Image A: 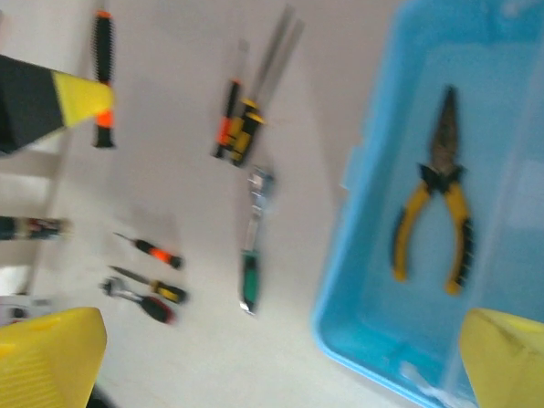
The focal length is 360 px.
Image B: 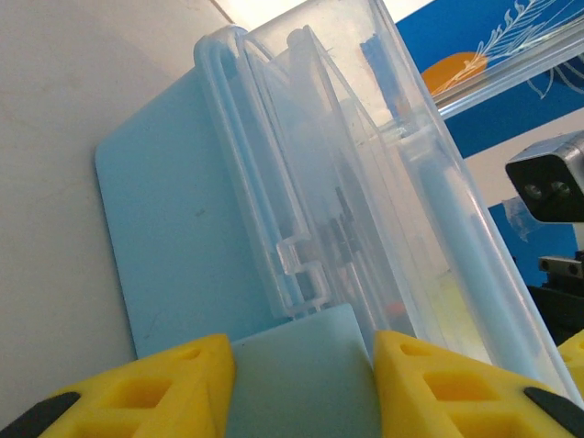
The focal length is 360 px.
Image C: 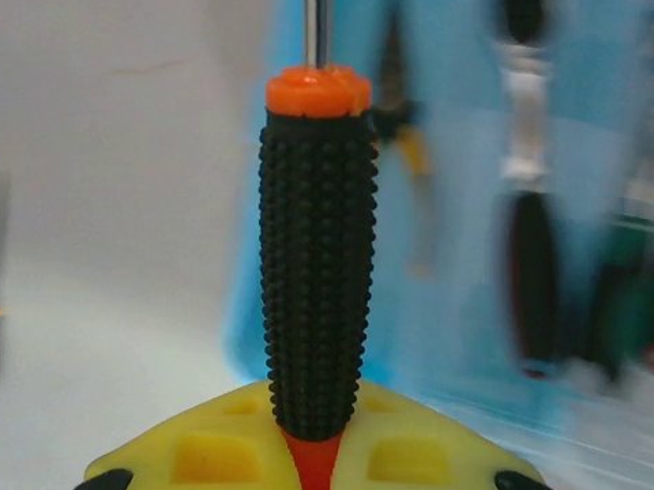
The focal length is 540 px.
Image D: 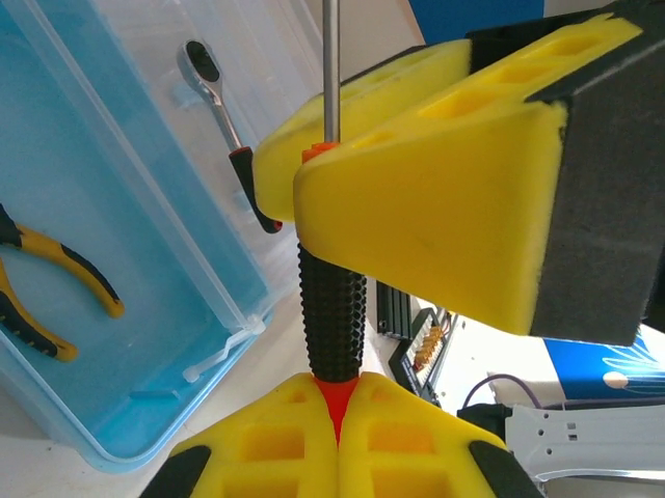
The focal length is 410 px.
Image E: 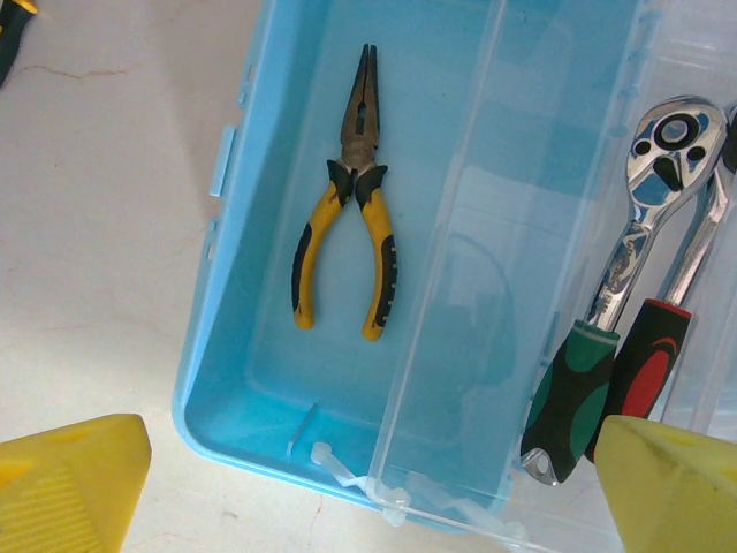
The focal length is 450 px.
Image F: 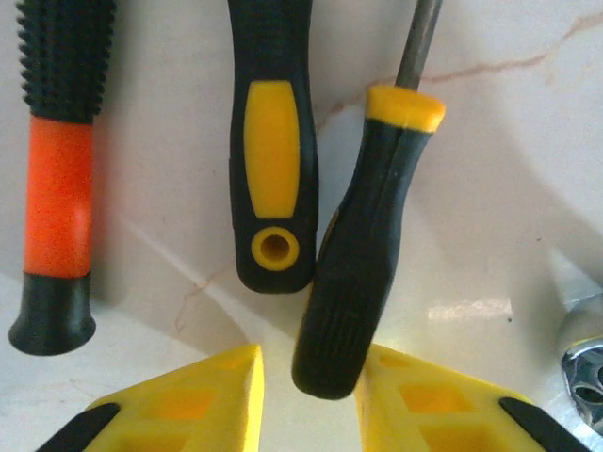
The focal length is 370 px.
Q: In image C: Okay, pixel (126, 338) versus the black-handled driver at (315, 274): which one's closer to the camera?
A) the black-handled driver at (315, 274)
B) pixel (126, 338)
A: A
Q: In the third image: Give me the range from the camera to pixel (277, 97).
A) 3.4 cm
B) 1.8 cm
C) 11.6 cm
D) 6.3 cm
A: D
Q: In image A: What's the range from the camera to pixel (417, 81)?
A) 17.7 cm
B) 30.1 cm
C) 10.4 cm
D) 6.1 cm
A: B
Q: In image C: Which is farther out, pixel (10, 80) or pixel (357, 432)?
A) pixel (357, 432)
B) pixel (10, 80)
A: B
